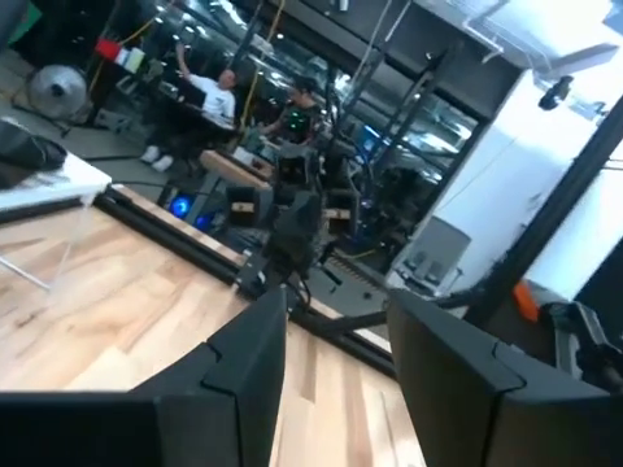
<question>What is the true 3D distance from the surface at [519, 169] to the surface at [266, 110]? (in feet) A rough figure will do.</question>
<answer>9</answer>
<question>Can you tell how far the surface at [342, 149] is from the camera? (in feet) A rough figure will do.</question>
<answer>2</answer>
<question>Is it the case that the surface at [371, 383] is closer to the camera than the surface at [260, 91]? Write 1 for yes and 0 for no.</question>
<answer>1</answer>
<question>Estimate the distance that separates the surface at [461, 174] and the surface at [260, 91]. (in feet) A rough figure will do.</question>
<answer>7</answer>
<question>How much distance separates the camera from the surface at [266, 110]? (in feet) A rough figure will do.</question>
<answer>14</answer>
<question>what is distance of the surface at [461, 174] to the camera
(in feet) A rough figure will do.</question>
<answer>15</answer>
<question>Quick one: depth of the surface at [188, 26]? (in feet) A rough figure will do.</question>
<answer>14</answer>
<question>What's the range from the camera to the surface at [519, 169]? (in feet) A rough figure will do.</question>
<answer>14</answer>
